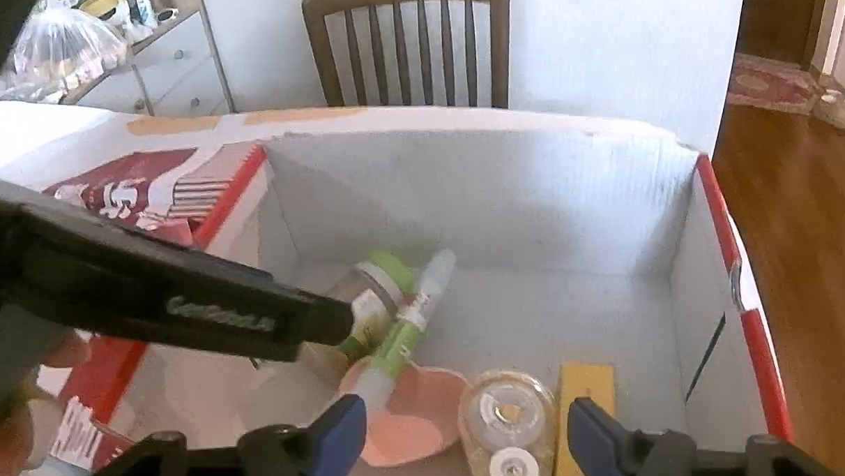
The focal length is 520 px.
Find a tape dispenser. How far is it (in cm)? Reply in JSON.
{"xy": [508, 430], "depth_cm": 24.2}
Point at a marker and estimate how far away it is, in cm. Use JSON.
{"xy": [404, 340], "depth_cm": 27.7}
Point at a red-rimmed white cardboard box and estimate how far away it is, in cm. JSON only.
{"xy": [480, 186], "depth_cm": 31.2}
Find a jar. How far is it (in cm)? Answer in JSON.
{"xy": [369, 291], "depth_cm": 29.7}
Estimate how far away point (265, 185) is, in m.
0.306
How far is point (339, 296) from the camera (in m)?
0.296
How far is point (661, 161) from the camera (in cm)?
28.1
